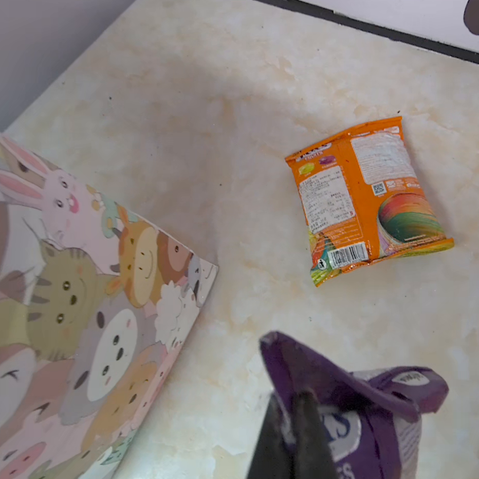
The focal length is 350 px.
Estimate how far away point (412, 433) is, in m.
0.103
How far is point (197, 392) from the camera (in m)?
0.321
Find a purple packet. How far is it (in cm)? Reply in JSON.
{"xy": [367, 431], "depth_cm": 9.2}
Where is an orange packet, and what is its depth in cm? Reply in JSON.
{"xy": [367, 202], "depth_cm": 32.9}
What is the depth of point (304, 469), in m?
0.066
